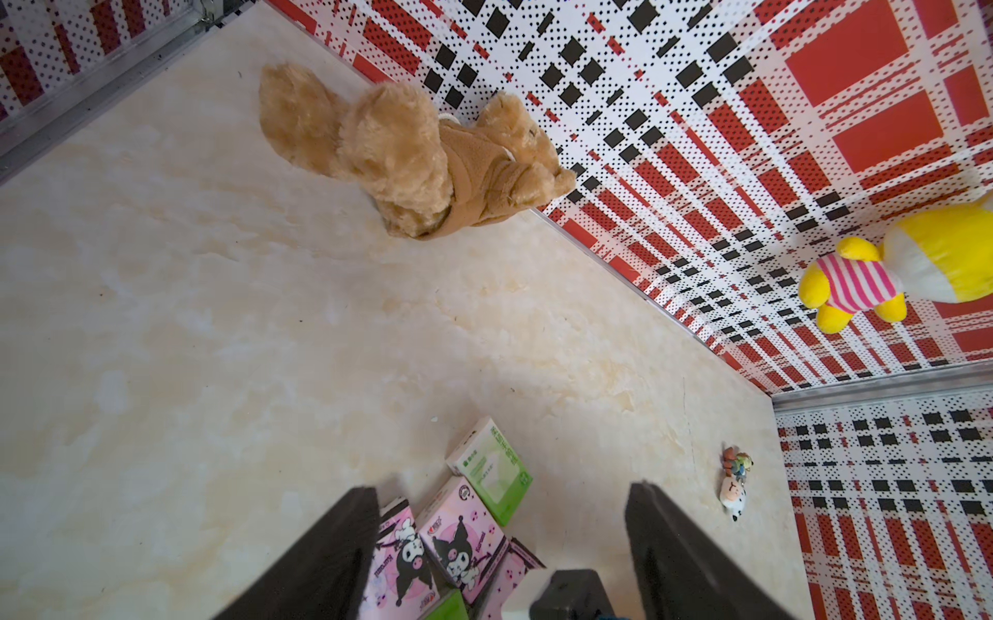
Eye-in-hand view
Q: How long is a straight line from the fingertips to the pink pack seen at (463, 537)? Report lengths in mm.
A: 230 mm, roughly.
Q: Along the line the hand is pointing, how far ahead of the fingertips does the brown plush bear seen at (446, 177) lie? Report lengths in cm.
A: Roughly 24.1 cm.
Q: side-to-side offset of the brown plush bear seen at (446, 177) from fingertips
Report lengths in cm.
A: Roughly 4.4 cm to the left.
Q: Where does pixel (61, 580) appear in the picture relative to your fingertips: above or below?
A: In the picture, pixel (61, 580) is below the fingertips.
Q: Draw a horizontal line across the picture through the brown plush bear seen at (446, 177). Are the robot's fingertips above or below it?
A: The robot's fingertips appear below the brown plush bear seen at (446, 177) in the picture.
